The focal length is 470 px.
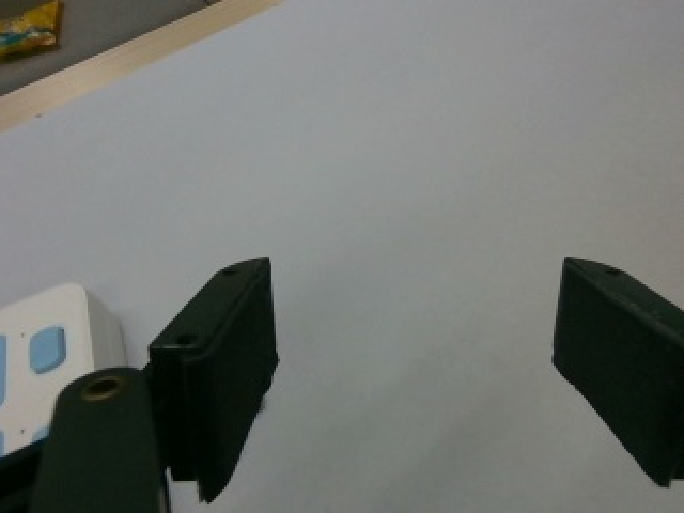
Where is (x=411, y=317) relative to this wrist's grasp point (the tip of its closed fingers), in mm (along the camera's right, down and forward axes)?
(12, 19, 90)

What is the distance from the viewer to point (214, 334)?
0.244 ft

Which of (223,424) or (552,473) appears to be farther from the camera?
(552,473)

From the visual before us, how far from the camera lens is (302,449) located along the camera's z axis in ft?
0.581

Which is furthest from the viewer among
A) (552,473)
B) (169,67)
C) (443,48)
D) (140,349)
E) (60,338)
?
(169,67)

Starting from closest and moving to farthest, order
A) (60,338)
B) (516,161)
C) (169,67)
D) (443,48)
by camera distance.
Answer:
(60,338) < (516,161) < (443,48) < (169,67)

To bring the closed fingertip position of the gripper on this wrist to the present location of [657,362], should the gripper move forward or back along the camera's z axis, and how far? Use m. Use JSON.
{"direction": "back", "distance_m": 0.044}

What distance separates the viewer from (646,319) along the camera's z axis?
0.232 feet

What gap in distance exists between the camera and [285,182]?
0.869ft

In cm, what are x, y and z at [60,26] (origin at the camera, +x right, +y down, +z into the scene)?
(-128.1, -105.3, 222.7)

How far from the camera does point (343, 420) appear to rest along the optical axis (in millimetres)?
181

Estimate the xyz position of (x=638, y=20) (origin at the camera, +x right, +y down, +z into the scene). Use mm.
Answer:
(214, -171, 317)

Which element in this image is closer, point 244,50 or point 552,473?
point 552,473

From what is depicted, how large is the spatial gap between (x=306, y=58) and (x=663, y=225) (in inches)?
10.20

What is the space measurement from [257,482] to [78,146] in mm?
252

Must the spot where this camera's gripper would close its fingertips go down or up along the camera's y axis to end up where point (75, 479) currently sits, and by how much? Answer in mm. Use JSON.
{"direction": "down", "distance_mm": 17}

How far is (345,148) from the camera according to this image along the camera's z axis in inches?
10.83

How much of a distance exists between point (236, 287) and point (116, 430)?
0.107 ft

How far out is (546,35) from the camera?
0.322 m

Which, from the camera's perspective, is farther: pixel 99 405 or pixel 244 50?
pixel 244 50

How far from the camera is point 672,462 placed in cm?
6.7

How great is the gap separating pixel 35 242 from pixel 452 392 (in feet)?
0.772

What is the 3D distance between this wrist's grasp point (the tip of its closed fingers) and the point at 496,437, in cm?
9.0

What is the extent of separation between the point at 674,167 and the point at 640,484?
16.6 centimetres

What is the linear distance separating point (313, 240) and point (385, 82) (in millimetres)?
139

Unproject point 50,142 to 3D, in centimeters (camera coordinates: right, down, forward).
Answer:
(-19.2, -7.6, 32.3)

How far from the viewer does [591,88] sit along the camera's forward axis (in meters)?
0.279
